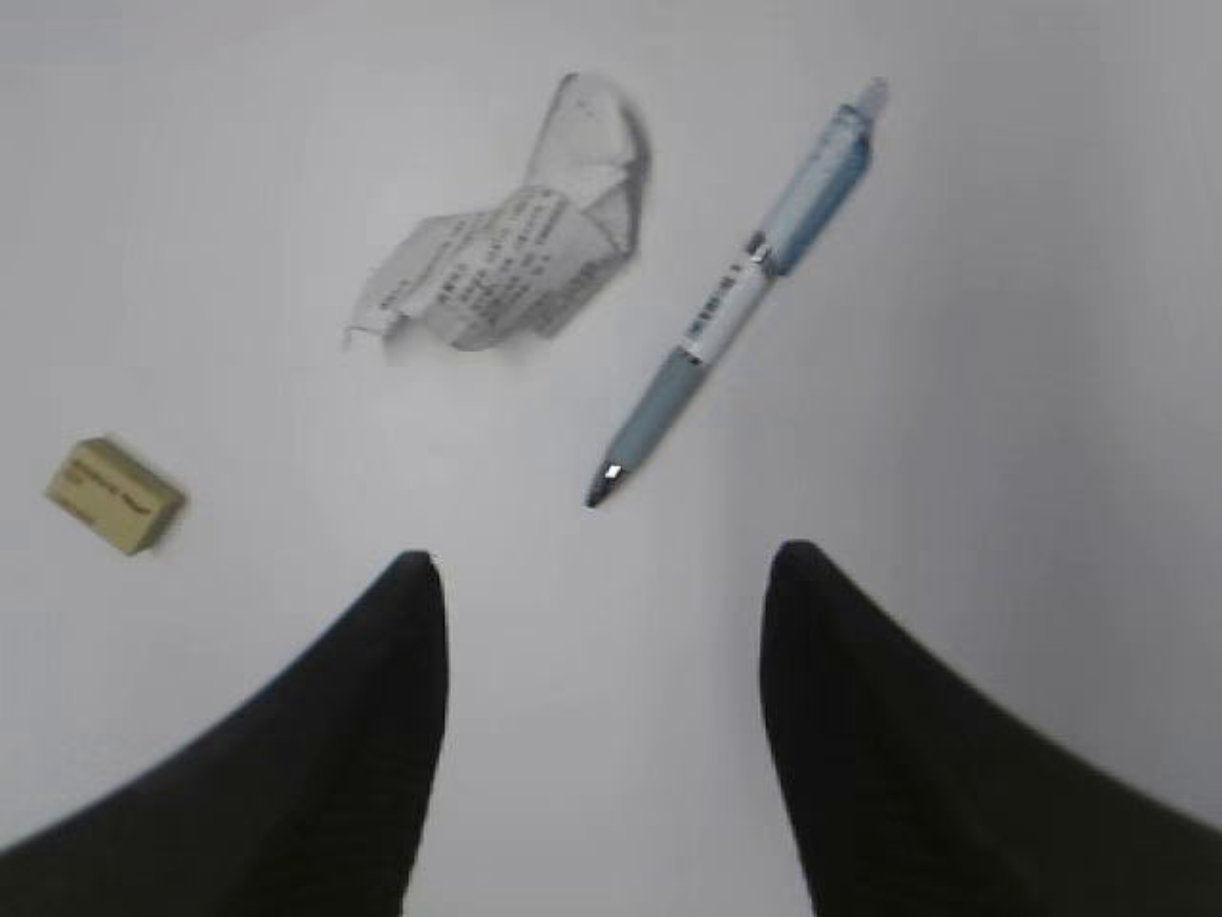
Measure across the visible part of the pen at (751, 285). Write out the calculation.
Actual size ≈ 13.9 cm
Opposite edges: (603, 500), (886, 90)
Apparent size = √((886 − 603)² + (500 − 90)²) = 498 px
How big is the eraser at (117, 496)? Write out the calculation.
Actual size ≈ 3.4 cm
Opposite edges: (65, 459), (164, 530)
Apparent size = √((164 − 65)² + (530 − 459)²) = 122 px
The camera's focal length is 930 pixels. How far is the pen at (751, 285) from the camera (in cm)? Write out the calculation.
Depth = focal length × actual size ÷ apparent size = 930 × 13.9 ÷ 498 = 26.0 cm
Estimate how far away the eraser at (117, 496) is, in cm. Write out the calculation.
Depth = focal length × actual size ÷ apparent size = 930 × 3.4 ÷ 122 = 25.9 cm
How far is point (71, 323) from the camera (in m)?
0.282
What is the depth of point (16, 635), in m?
0.295
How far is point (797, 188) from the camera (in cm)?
25.8
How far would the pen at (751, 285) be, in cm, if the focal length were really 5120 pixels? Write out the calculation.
Depth = focal length × actual size ÷ apparent size = 5120 × 13.9 ÷ 498 = 142.9 cm
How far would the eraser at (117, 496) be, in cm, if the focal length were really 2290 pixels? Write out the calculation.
Depth = focal length × actual size ÷ apparent size = 2290 × 3.4 ÷ 122 = 63.8 cm
